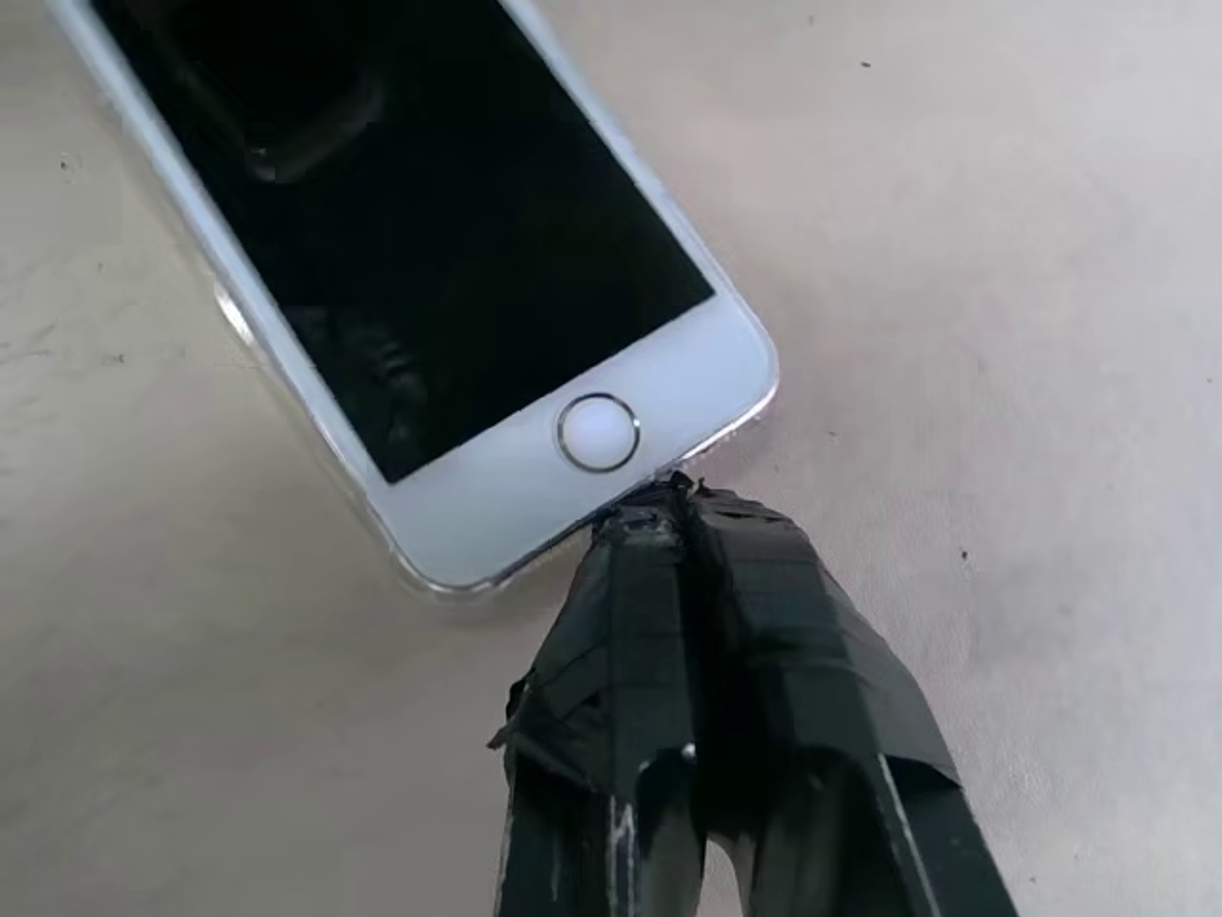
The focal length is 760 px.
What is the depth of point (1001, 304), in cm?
12.3
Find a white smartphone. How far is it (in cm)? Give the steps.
Pixel: (506, 333)
Opposite edges: (238, 323), (582, 82)
Size in the image = sqrt((582 - 238)^2 + (323 - 82)^2) = 420 px
Actual size ≈ 6.0 cm
Depth = focal length * actual size / size in the image = 760 * 6.0 / 420 = 10.9 cm
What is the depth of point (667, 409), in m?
0.101
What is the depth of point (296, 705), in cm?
9.1
